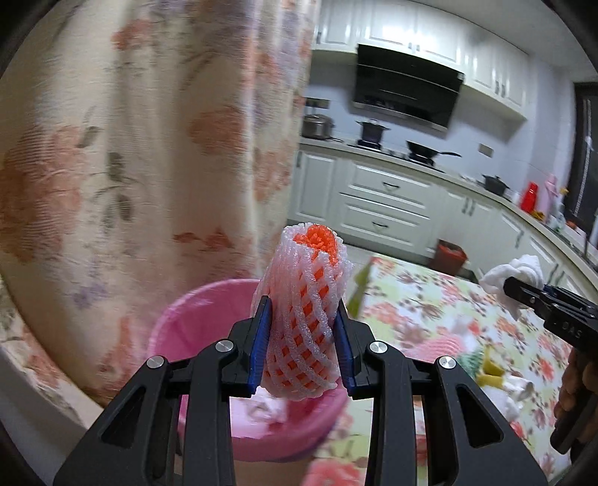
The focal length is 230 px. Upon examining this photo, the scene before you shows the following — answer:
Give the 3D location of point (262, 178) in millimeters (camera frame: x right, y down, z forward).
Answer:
(-75, -136, 435)

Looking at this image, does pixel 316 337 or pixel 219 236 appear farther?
pixel 219 236

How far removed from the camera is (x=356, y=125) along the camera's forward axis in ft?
6.16

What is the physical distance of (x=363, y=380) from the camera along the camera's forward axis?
0.217 ft

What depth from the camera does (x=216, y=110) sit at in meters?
0.23

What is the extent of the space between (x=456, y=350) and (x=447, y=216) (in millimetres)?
1573

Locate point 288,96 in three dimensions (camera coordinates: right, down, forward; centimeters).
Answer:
(-2.6, -32.3, 41.6)

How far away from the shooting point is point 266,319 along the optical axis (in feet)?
0.35

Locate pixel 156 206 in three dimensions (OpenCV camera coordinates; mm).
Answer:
(-166, -47, 226)

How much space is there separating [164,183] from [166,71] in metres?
0.13

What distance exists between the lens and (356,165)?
1.58m

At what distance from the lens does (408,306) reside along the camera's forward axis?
1.397 ft

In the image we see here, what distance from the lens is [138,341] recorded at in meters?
0.21

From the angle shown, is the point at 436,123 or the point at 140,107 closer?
the point at 140,107

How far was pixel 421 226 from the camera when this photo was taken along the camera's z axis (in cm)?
160.3

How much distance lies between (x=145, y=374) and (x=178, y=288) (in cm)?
27.3

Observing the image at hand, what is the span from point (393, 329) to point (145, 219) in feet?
1.35

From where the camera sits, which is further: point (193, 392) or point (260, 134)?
point (260, 134)

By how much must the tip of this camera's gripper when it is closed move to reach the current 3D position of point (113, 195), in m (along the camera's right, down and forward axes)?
(-0.178, -0.085, 0.032)

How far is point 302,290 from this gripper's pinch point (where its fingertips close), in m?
0.03

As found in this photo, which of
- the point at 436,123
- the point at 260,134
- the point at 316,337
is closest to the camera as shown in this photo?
the point at 316,337

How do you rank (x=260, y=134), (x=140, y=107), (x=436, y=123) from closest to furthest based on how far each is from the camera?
(x=140, y=107) < (x=260, y=134) < (x=436, y=123)

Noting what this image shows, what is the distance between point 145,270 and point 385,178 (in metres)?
1.63

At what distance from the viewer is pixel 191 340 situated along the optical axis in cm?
29.9

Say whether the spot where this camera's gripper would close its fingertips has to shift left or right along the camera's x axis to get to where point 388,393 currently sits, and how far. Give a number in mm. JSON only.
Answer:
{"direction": "right", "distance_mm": 27}

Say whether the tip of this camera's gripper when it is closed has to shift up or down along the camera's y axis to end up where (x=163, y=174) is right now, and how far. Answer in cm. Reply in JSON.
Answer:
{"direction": "up", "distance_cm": 11.8}

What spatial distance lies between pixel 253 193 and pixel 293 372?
360mm
